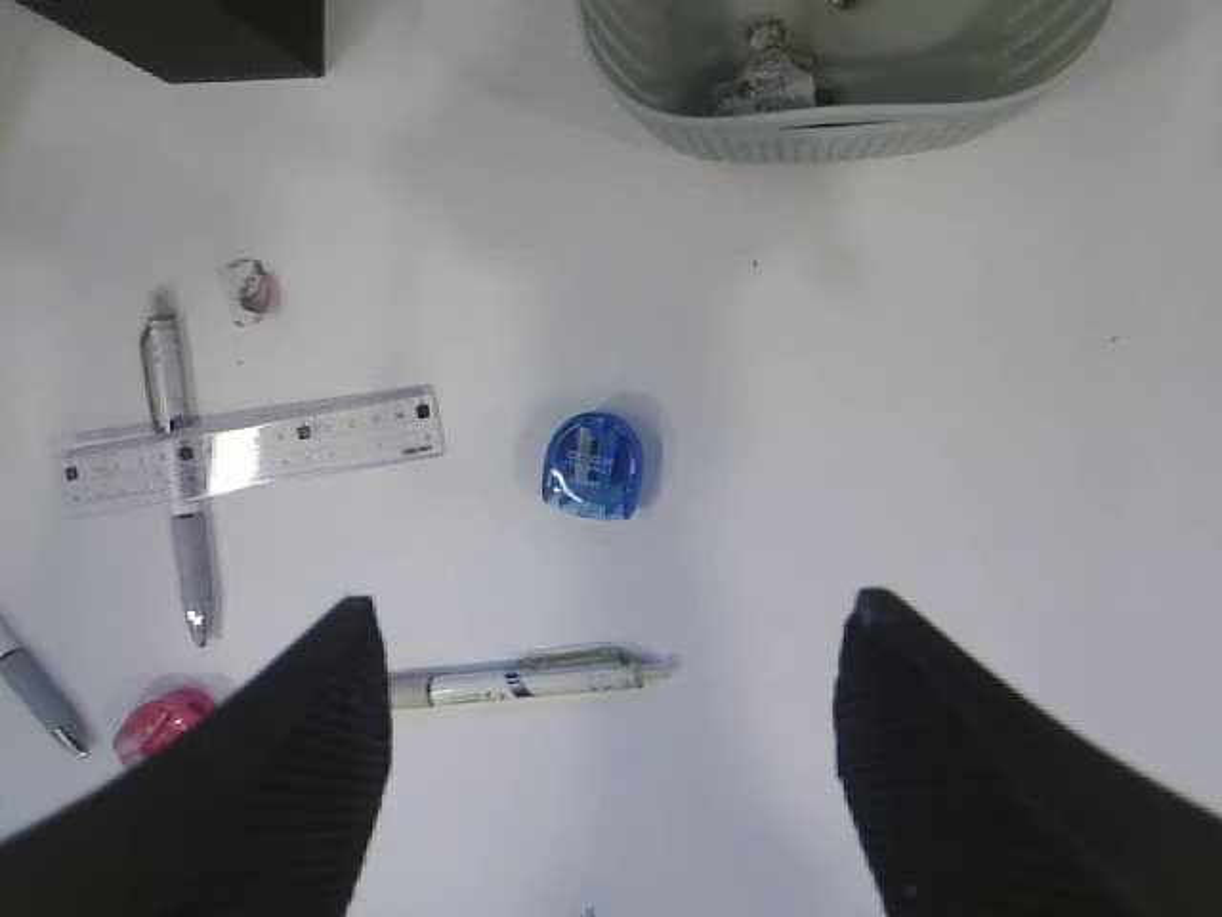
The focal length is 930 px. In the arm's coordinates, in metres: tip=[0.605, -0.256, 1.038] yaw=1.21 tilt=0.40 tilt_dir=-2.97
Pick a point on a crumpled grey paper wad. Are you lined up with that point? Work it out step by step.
Crumpled grey paper wad: pixel (768, 71)
Where the gripper would land: (728, 437)
Error right in the picture ≈ 0.015 m
Error up in the picture ≈ 0.133 m
Picture right, in the arm's axes = (cos(yaw), sin(yaw)) = (cos(1.21), sin(1.21)) = (0.353, 0.936)
Picture up, in the arm's axes = (-sin(yaw), cos(yaw)) = (-0.936, 0.353)
Move = error right × picture right + error up × picture up = 0.015 × (0.353, 0.936) + 0.133 × (-0.936, 0.353) = (-0.119, 0.061) m
Goal = tip + move = (0.605, -0.256) + (-0.119, 0.061) = (0.486, -0.195) m
Distance to move = √((-0.119)² + 0.061²) = 0.134 m
Lined up (within 0.02 m)? 0.134 ≥ 0.02, so no
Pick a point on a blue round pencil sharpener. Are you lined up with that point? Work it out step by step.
Blue round pencil sharpener: pixel (594, 465)
Where the gripper would land: (728, 437)
Error right in the picture ≈ -0.048 m
Error up in the picture ≈ -0.009 m
Picture right, in the arm's axes = (cos(yaw), sin(yaw)) = (cos(1.21), sin(1.21)) = (0.353, 0.936)
Picture up, in the arm's axes = (-sin(yaw), cos(yaw)) = (-0.936, 0.353)
Move = error right × picture right + error up × picture up = -0.048 × (0.353, 0.936) + (-0.009) × (-0.936, 0.353) = (-0.009, -0.048) m
Goal = tip + move = (0.605, -0.256) + (-0.009, -0.048) = (0.596, -0.304) m
Distance to move = √((-0.009)² + (-0.048)²) = 0.049 m
Lined up (within 0.02 m)? 0.049 ≥ 0.02, so no
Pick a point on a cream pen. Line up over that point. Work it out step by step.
Cream pen: pixel (531, 677)
Where the gripper would land: (728, 437)
Error right in the picture ≈ -0.074 m
Error up in the picture ≈ -0.093 m
Picture right, in the arm's axes = (cos(yaw), sin(yaw)) = (cos(1.21), sin(1.21)) = (0.353, 0.936)
Picture up, in the arm's axes = (-sin(yaw), cos(yaw)) = (-0.936, 0.353)
Move = error right × picture right + error up × picture up = -0.074 × (0.353, 0.936) + (-0.093) × (-0.936, 0.353) = (0.061, -0.102) m
Goal = tip + move = (0.605, -0.256) + (0.061, -0.102) = (0.666, -0.358) m
Distance to move = √(0.061² + (-0.102)²) = 0.119 m
Lined up already (within 0.02 m)? 0.119 ≥ 0.02, so no
